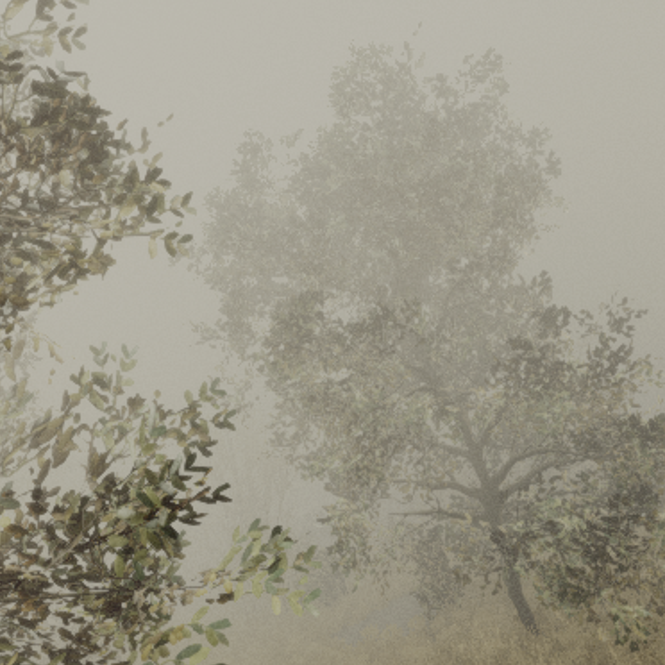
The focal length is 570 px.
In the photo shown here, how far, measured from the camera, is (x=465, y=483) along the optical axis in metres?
32.8

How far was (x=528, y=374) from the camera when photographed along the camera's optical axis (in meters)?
13.6

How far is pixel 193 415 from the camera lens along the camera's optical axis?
20.4 feet

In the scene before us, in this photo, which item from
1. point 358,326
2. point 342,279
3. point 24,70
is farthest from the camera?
point 342,279

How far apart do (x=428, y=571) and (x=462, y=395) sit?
764cm

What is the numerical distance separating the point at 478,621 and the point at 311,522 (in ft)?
108

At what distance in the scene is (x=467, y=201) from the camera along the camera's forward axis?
46.0 feet

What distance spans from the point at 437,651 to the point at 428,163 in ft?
43.7

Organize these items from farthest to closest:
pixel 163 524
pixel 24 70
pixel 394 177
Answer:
pixel 394 177, pixel 24 70, pixel 163 524

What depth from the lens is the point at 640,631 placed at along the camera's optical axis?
11.0m

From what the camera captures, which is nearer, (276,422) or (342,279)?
(342,279)

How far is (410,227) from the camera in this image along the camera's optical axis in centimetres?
1558

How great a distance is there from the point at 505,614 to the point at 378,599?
8403 mm

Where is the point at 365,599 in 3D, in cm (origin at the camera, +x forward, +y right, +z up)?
(2704, 140, -1123)

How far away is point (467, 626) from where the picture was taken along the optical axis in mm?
17650

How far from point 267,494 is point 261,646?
6733mm

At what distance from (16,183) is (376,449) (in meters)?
10.0

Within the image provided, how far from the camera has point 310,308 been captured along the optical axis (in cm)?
1215

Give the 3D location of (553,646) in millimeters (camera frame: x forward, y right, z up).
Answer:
(14826, 5143, -7117)

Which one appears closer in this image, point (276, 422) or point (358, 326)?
point (358, 326)

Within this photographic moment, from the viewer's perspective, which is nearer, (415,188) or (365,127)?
(365,127)

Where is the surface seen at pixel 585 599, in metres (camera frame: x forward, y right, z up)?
(12.13, 4.88, -5.00)
